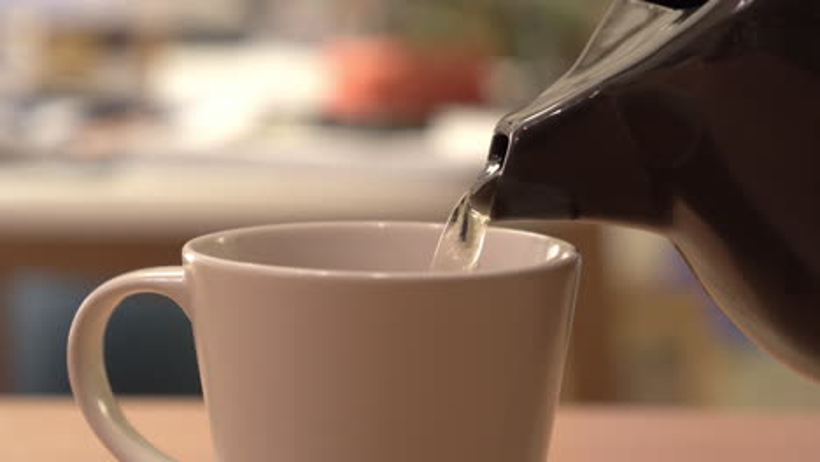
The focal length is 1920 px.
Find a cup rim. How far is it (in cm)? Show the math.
Pixel: (361, 273)
Edges: (183, 252), (579, 259)
Span in pixels = sqrt((579 - 183)^2 + (259 - 252)^2) = 396 px
Physical span ≈ 8.8 cm
Distance from the camera = focal length * physical span / span in pixels = 1920 * 8.8 / 396 = 42.7 cm
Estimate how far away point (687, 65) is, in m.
0.404
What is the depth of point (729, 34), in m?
0.401
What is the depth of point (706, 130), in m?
0.403
